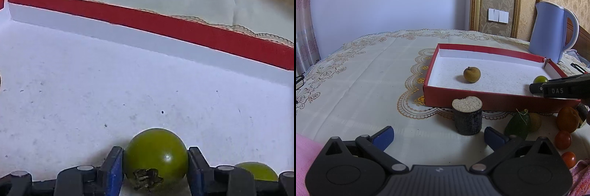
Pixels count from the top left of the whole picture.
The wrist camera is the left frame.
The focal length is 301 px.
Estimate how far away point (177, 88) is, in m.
0.224
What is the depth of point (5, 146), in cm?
16.7
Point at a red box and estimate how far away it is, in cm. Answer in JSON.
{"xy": [158, 22], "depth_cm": 24.7}
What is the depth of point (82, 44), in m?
0.260
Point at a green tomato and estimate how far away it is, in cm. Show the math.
Location: (156, 159)
Endpoints: (147, 129), (162, 187)
Size in pixels = √((162 - 147)² + (187 - 129)²) = 60 px
Physical size ≈ 2.6 cm
Depth = focal length · physical size / size in pixels = 301 · 2.6 / 60 = 13.0 cm
